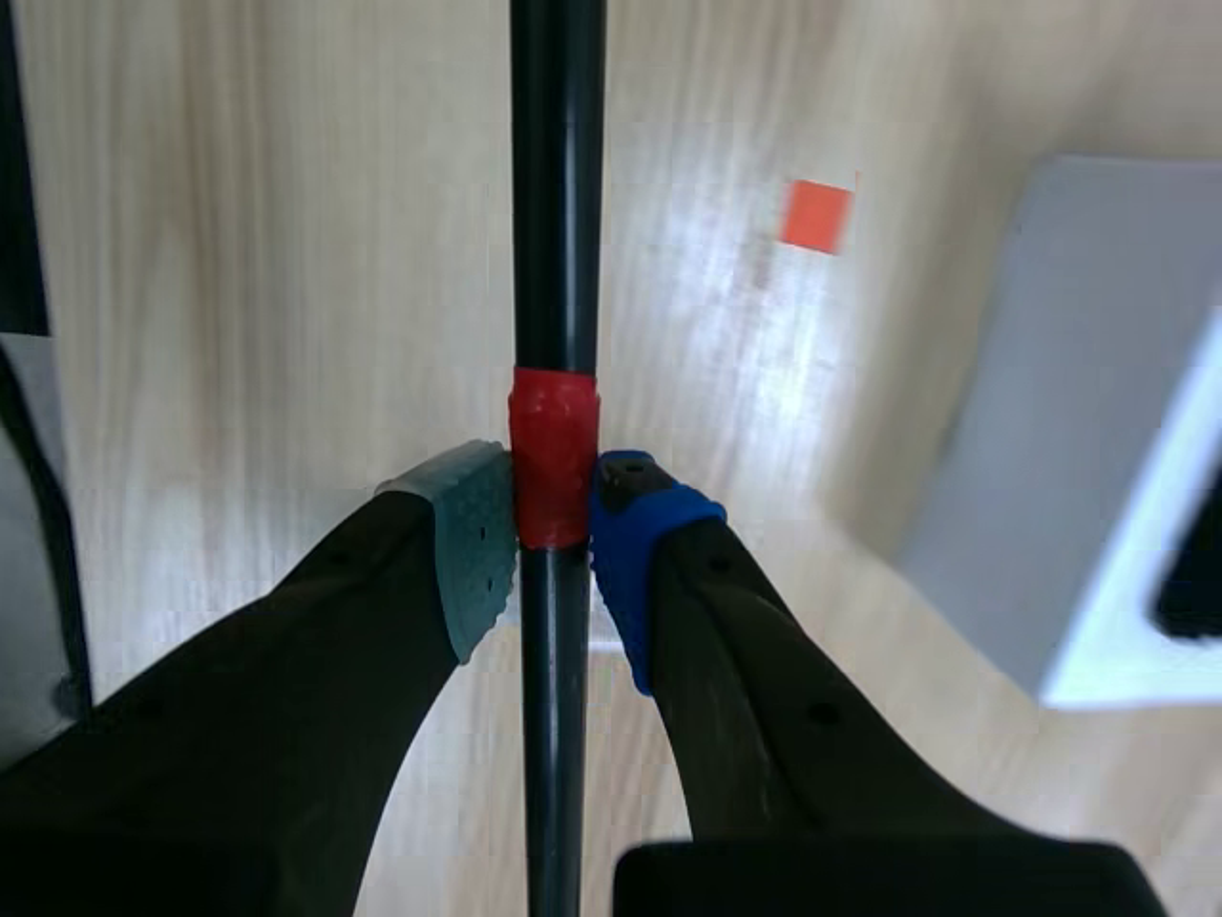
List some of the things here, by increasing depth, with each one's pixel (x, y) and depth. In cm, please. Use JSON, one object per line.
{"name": "white box", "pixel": [1085, 444], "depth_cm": 21.3}
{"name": "orange square sticker", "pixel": [816, 216], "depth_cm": 22.8}

